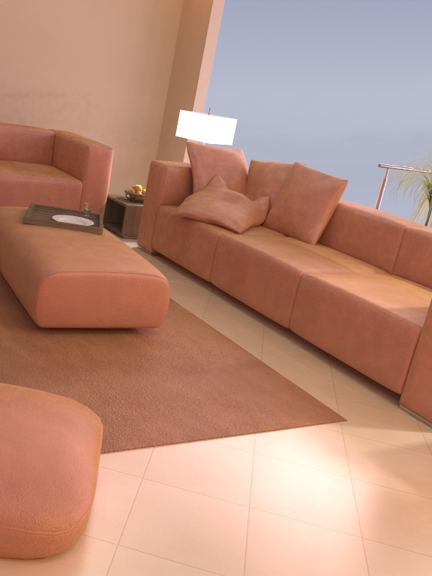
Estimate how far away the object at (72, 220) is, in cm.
378.8
